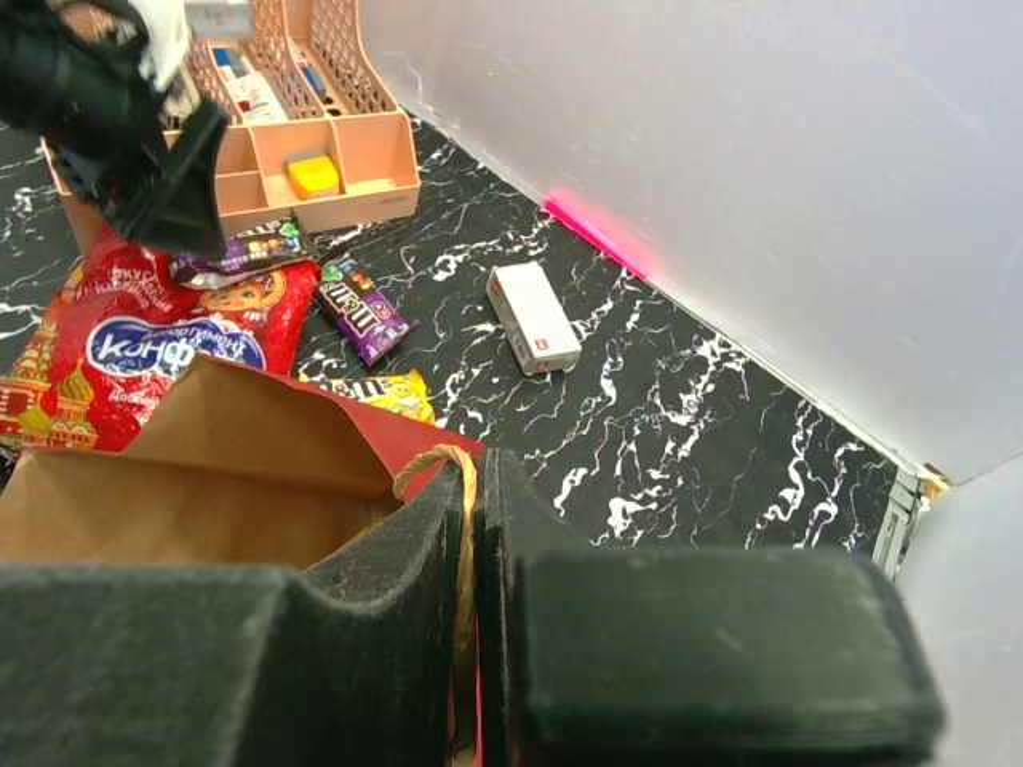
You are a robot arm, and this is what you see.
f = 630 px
the small white box vs the paper bag, which is further away
the small white box
Work out how long the small white box is. No need to be exact.
5 inches
In this image, is the small white box narrower than 4 inches? Answer yes or no.
yes
